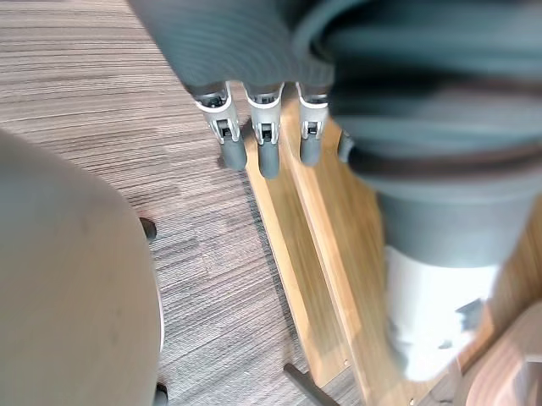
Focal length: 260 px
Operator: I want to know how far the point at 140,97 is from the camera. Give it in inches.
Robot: 20.8 in
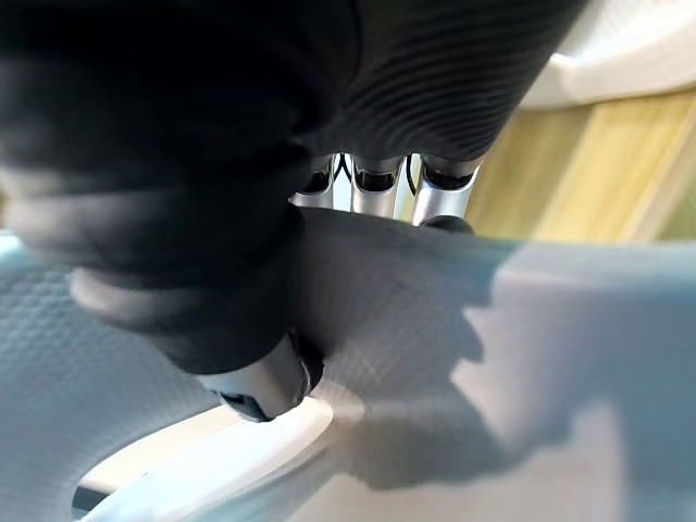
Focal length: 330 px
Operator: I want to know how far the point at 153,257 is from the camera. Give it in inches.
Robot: 1.9 in
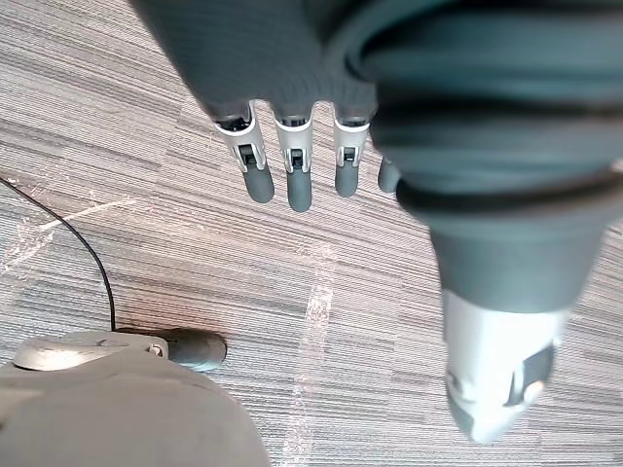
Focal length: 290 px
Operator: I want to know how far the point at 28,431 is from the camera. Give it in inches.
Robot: 5.7 in
